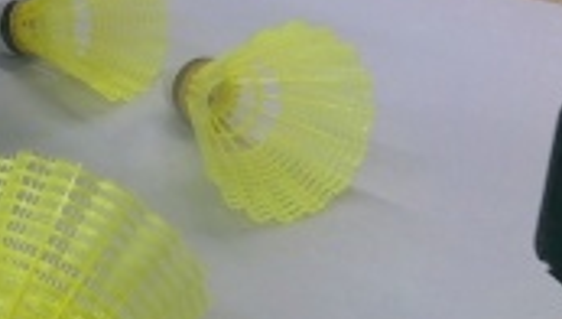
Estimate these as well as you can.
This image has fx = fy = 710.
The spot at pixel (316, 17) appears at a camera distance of 15.2 inches.
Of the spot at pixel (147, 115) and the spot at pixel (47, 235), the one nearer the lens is the spot at pixel (47, 235).
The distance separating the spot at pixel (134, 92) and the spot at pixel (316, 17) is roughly 5.2 inches.
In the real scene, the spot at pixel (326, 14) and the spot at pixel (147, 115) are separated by 5.7 inches, point to point.
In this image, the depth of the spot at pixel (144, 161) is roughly 10.1 inches.
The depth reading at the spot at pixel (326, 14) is 15.3 inches.
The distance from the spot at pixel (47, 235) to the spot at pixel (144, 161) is 4.6 inches.
